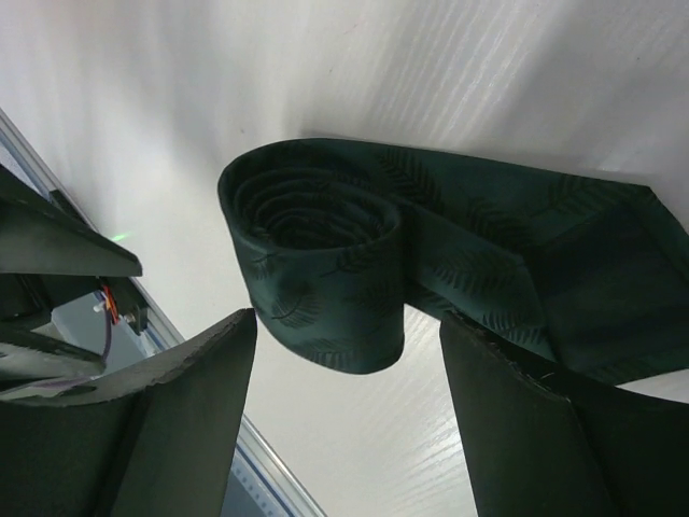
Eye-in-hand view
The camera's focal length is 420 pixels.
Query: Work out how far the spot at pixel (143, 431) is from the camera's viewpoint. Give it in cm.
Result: That's 7.7 cm.
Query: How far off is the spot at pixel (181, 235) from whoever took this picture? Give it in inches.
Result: 14.1 in or so.
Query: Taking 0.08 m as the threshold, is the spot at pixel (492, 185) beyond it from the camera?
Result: yes
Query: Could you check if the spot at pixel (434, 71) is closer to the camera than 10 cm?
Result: no
